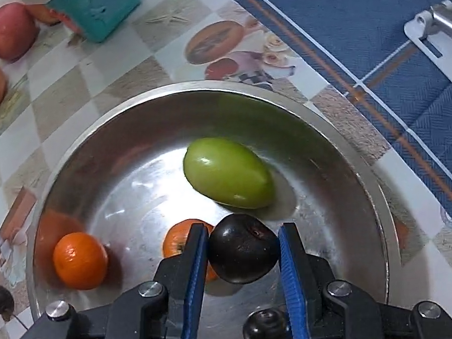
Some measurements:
required jaw opening for the dark fruit at (242,248) = 2.8 cm
farther from lens, the dark fruit at (242,248) or the orange at (79,255) = The orange
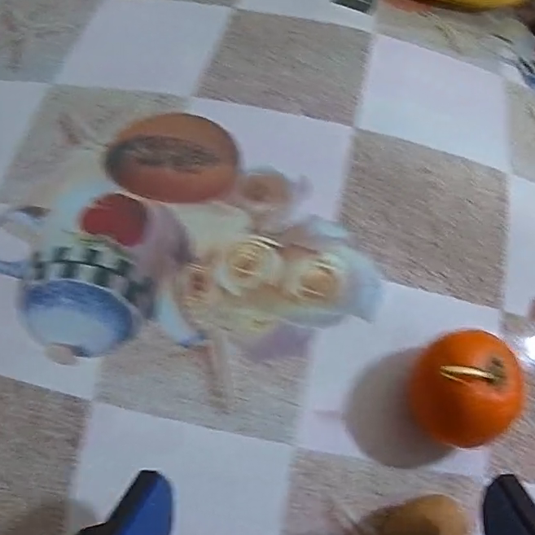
required jaw opening for the orange at (466,384) = 3.5 cm
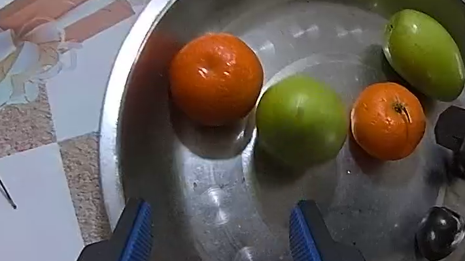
required jaw opening for the tangerine at (215,75) = 3.8 cm
